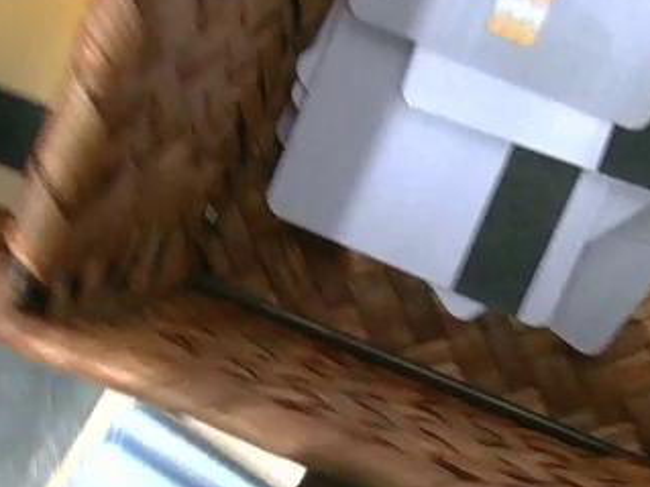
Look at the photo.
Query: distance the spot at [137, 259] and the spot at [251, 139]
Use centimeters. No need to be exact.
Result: 4 cm
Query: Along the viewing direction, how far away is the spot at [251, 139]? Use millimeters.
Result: 151 mm
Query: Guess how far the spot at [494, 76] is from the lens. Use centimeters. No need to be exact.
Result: 15 cm
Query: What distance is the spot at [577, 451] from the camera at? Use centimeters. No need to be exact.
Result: 15 cm
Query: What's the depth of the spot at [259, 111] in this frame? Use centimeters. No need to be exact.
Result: 15 cm
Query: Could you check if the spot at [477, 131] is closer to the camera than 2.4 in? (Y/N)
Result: N
